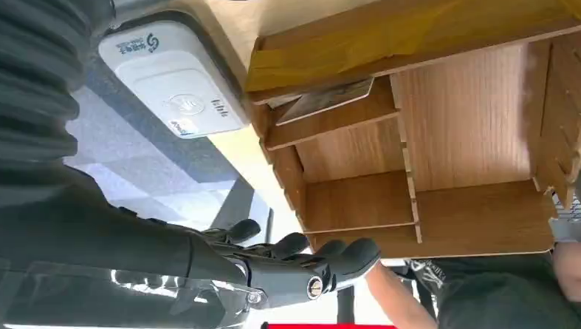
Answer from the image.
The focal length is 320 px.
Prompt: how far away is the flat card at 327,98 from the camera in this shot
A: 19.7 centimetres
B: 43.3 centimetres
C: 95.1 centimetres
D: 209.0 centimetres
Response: A: 19.7 centimetres

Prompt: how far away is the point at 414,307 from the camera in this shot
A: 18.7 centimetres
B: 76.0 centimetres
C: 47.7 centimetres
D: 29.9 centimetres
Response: B: 76.0 centimetres

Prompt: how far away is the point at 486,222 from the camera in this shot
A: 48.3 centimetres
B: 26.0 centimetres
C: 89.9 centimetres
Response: B: 26.0 centimetres

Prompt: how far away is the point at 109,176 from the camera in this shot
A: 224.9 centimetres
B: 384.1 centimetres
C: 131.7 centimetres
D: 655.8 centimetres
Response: A: 224.9 centimetres

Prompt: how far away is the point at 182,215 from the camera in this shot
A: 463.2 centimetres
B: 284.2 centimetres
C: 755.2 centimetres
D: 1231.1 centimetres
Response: B: 284.2 centimetres

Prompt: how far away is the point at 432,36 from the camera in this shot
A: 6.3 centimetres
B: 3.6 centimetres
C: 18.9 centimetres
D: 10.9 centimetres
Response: C: 18.9 centimetres

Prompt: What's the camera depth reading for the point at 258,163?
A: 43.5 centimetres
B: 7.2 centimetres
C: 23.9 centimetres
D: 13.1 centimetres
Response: A: 43.5 centimetres

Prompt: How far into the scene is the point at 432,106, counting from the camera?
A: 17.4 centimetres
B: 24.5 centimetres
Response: B: 24.5 centimetres

